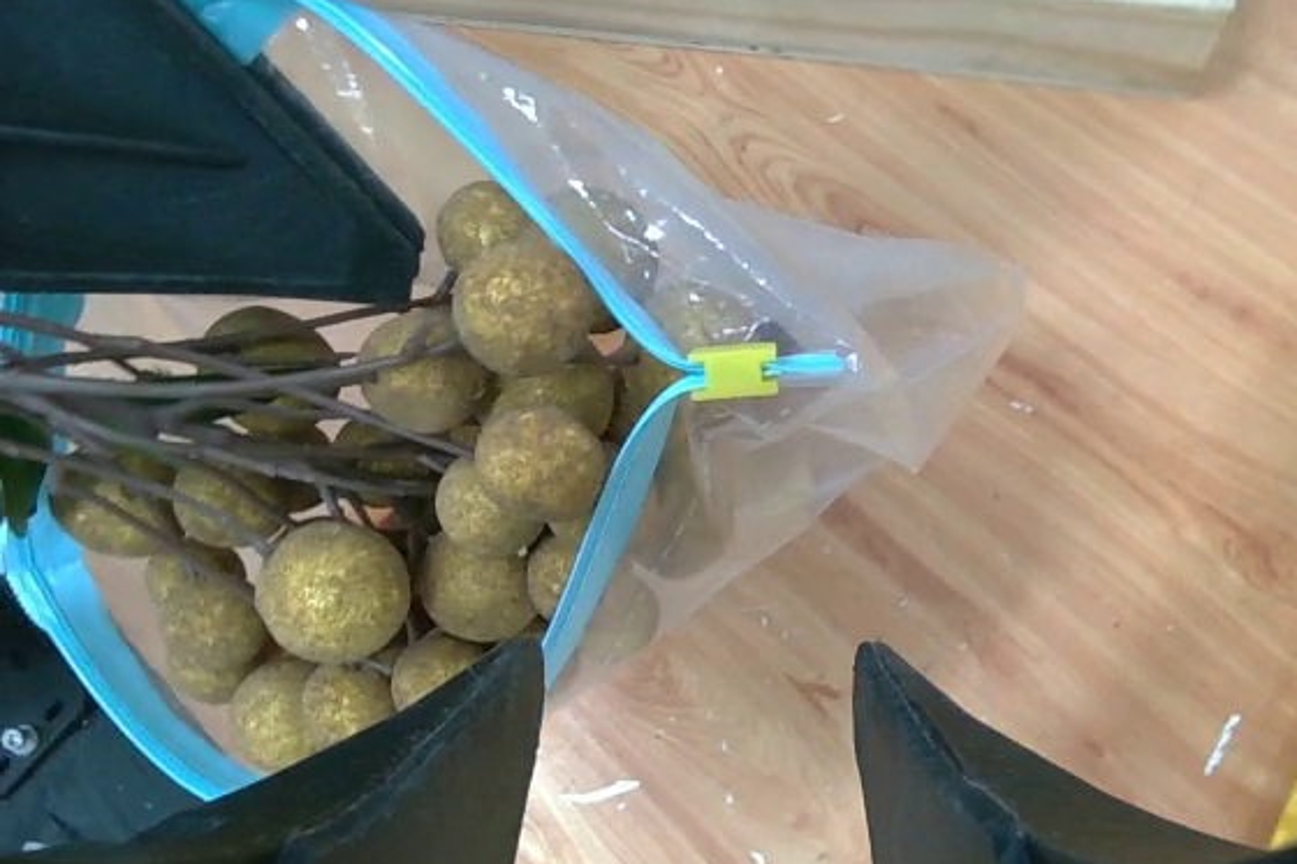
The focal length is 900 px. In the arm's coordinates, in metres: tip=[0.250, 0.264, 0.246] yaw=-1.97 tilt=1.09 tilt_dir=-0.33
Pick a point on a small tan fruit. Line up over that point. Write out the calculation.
Small tan fruit: pixel (332, 582)
Going straight down, the gripper lands at: (794, 717)
Offset right in the image ≈ -0.074 m
Offset up in the image ≈ 0.019 m
Image right, in the arm's axes = (cos(yaw), sin(yaw)) = (cos(-1.97), sin(-1.97)) = (-0.389, -0.921)
Image up, in the arm's axes = (-sin(yaw), cos(yaw)) = (0.921, -0.389)
Move = offset right · image right + offset up · image up = -0.074 · (-0.389, -0.921) + 0.019 · (0.921, -0.389) = (0.046, 0.061) m
Target = tip + move = (0.250, 0.264) + (0.046, 0.061) = (0.296, 0.325) m
Length of the move = √(0.046² + 0.061²) = 0.076 m
Lined up to begin with (within 0.02 m)? 0.076 ≥ 0.02, so no
